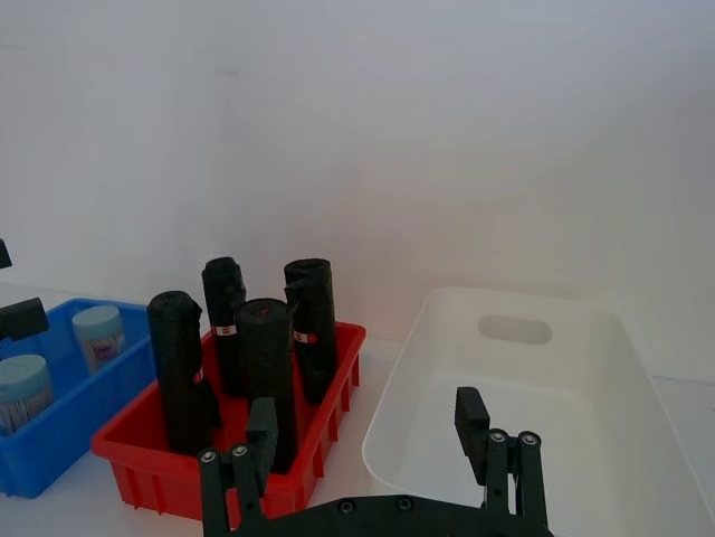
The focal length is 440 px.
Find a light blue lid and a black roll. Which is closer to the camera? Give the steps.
Light blue lid: pixel (24, 374), depth ≈ 41.8 cm
Black roll: pixel (261, 319), depth ≈ 34.3 cm
Comparison: 34.3 < 41.8
Answer: black roll
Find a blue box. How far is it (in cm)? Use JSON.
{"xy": [36, 453], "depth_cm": 37.1}
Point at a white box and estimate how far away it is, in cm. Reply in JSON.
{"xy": [556, 371], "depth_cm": 48.2}
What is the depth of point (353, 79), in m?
0.504
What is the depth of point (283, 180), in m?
0.575
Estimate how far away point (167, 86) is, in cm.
57.3
